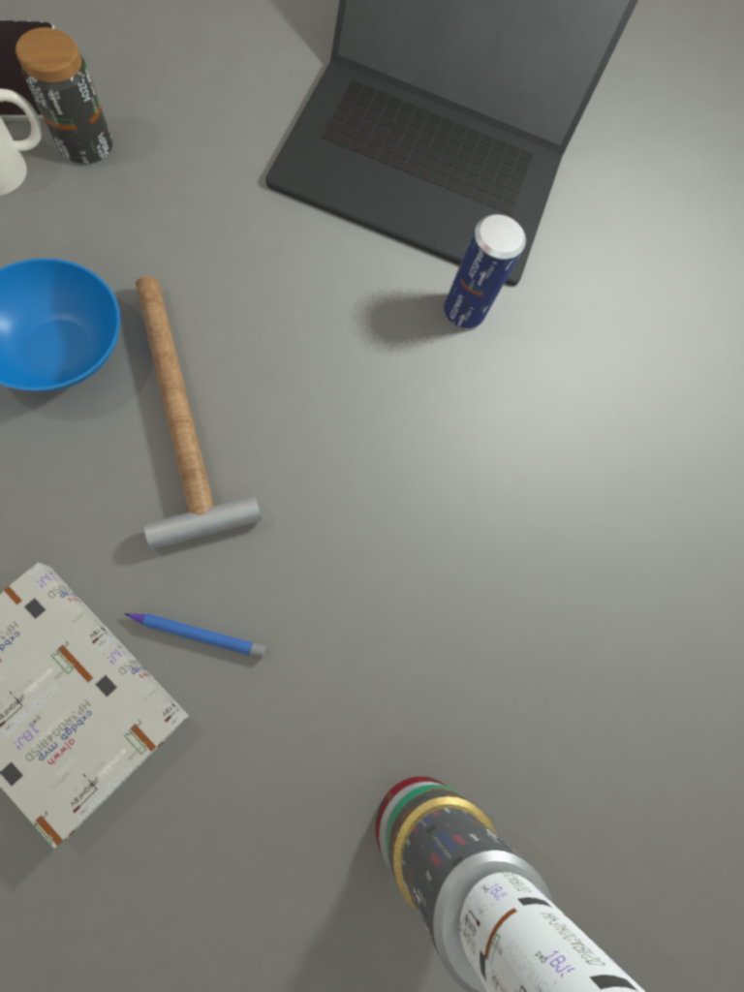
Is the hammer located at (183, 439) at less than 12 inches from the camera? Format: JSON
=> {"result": false}
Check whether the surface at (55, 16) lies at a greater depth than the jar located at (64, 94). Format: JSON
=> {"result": true}
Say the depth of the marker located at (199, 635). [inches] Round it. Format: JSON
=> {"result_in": 21}
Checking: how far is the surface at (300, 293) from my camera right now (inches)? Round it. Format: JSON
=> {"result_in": 26}
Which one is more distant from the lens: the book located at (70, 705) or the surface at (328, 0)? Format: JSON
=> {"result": "surface at (328, 0)"}
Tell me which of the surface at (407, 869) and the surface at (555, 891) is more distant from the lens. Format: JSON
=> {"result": "surface at (555, 891)"}
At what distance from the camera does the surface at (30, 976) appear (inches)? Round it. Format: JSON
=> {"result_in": 18}
